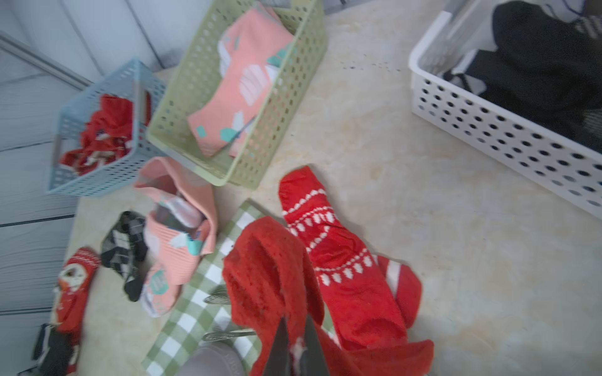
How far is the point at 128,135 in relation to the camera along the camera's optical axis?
417 millimetres

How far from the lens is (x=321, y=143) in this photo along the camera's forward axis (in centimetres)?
33.1

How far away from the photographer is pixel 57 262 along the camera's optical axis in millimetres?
569

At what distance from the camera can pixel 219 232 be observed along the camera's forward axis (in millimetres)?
371

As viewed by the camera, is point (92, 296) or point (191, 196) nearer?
point (191, 196)

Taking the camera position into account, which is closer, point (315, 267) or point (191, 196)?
point (315, 267)

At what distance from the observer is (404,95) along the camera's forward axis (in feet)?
0.973

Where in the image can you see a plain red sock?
[267, 270]

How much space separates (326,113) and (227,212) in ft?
0.755

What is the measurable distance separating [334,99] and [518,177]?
24.8 centimetres

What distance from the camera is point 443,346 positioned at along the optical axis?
0.233m

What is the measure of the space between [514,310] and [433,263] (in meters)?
0.080

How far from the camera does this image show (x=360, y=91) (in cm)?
32.3

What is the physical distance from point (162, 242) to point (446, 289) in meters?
0.396

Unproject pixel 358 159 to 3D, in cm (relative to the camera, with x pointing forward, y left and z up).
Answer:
(30.5, -9.0, 5.4)

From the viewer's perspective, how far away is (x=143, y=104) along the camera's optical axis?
0.400 metres

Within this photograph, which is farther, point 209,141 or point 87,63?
point 87,63

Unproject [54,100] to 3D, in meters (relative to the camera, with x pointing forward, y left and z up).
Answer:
(0.562, 0.645, 0.249)
